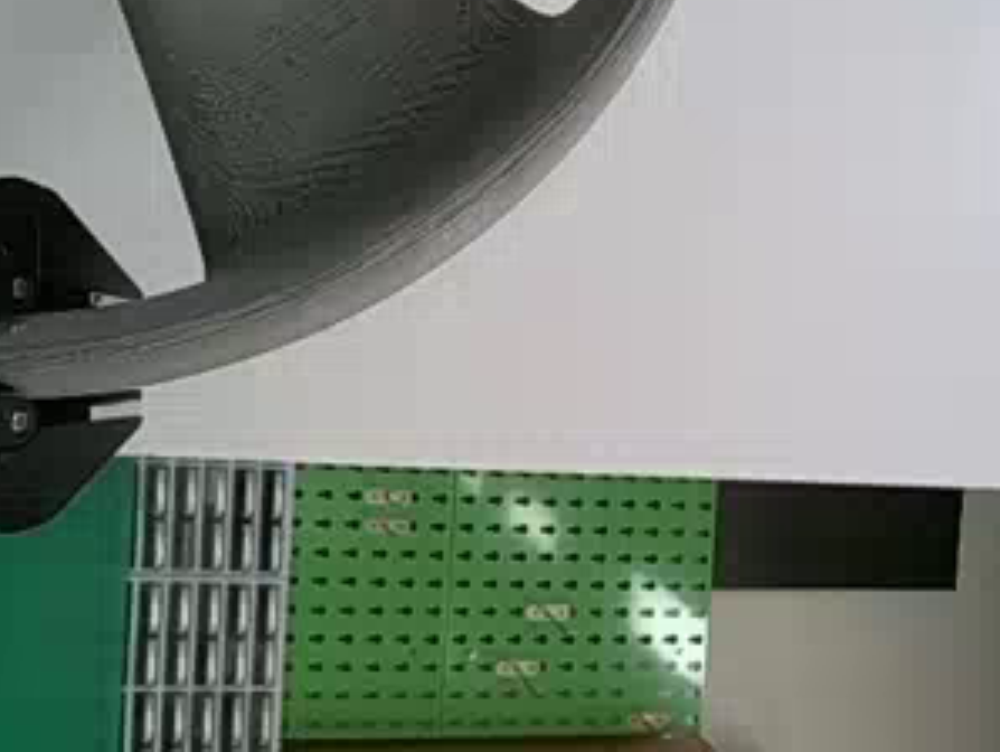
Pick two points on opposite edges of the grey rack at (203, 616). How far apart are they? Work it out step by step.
Actual size ≈ 21.9 cm
Edges: (130, 603), (284, 611)
Size in pixels = √((284 − 130)² + (611 − 603)²) = 154 px
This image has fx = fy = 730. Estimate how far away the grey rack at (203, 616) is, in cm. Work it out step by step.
Distance = focal length × actual size ÷ size in pixels = 730 × 21.9 ÷ 154 = 103.8 cm
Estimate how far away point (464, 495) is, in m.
1.258
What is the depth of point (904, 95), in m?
0.423
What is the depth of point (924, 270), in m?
0.424
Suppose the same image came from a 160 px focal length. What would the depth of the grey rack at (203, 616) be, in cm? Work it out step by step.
Distance = focal length × actual size ÷ size in pixels = 160 × 21.9 ÷ 154 = 22.8 cm
